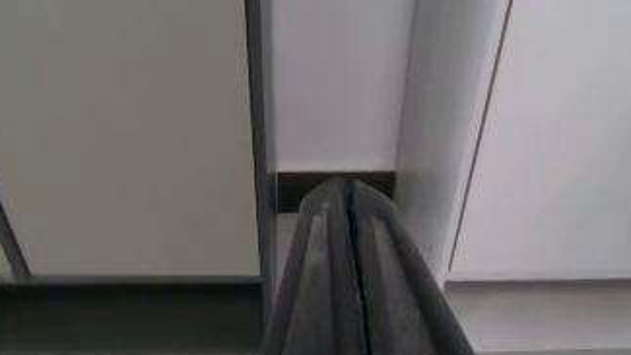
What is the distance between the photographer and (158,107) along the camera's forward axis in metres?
0.57

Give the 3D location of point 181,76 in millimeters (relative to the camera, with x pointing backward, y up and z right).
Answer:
(-555, 86, -117)

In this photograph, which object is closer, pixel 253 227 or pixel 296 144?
pixel 253 227

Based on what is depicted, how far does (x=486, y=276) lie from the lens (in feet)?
2.39

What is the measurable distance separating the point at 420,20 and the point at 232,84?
317 mm

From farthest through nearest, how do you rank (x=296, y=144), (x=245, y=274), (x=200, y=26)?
(x=296, y=144)
(x=245, y=274)
(x=200, y=26)

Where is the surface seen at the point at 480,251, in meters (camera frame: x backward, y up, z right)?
(-0.703, -0.082, 0.181)

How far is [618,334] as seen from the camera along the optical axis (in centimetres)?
81.2

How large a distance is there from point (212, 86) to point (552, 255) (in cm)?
41.6

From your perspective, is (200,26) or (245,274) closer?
(200,26)

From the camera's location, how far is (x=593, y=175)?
643 millimetres

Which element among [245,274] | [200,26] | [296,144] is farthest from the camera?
[296,144]

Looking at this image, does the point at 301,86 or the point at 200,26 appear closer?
the point at 200,26

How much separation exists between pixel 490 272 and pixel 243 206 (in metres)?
0.29

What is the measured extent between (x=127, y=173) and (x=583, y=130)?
17.19 inches

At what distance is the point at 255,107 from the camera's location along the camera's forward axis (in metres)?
0.58

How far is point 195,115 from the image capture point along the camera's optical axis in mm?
580

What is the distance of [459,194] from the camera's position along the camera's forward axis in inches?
25.69

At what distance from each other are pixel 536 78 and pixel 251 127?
25.8 cm

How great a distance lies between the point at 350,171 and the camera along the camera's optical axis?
3.217ft

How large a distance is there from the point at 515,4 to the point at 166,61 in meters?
0.29

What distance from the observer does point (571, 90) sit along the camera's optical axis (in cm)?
58.3

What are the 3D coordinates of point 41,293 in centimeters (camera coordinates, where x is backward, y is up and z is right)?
(-83.4, -15.7, -37.0)
